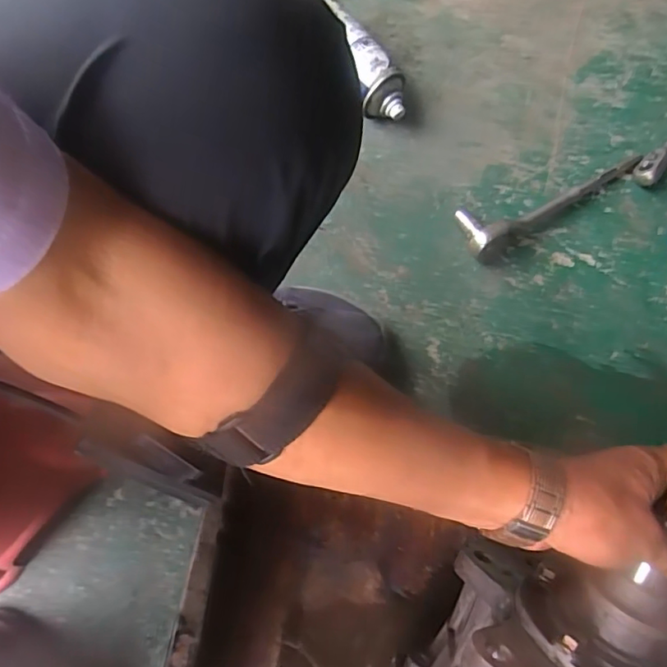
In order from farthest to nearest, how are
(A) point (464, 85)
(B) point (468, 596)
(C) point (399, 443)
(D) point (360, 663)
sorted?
(A) point (464, 85) > (D) point (360, 663) > (B) point (468, 596) > (C) point (399, 443)

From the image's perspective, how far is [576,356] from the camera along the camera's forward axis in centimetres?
60.2

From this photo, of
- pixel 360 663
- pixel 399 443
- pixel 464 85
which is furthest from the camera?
pixel 464 85

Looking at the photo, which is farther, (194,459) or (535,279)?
(535,279)

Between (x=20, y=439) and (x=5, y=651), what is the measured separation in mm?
223

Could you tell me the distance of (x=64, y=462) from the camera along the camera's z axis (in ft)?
1.713

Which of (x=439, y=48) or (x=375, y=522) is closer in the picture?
(x=375, y=522)

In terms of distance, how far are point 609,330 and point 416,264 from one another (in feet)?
0.757

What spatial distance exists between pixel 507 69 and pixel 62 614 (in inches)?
31.42

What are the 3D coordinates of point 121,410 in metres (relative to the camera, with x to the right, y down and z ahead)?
(-0.090, 0.033, 0.239)

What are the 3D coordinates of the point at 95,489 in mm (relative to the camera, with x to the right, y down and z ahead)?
(-252, 167, 593)

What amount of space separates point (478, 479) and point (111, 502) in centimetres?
46.8

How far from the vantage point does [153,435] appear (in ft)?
0.801

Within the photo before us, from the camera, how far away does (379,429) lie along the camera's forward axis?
24.2cm

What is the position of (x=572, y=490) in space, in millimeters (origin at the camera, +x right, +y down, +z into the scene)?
(121, 79, 265)

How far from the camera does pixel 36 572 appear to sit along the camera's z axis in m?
0.576

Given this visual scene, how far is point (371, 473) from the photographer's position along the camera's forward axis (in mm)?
243

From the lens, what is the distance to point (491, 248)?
0.618 meters

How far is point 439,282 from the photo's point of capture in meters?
0.633

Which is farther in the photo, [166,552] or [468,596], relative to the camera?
[166,552]

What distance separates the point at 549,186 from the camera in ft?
2.147

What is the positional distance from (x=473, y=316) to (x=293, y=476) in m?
0.420

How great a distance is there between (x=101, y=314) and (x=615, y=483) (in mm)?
251
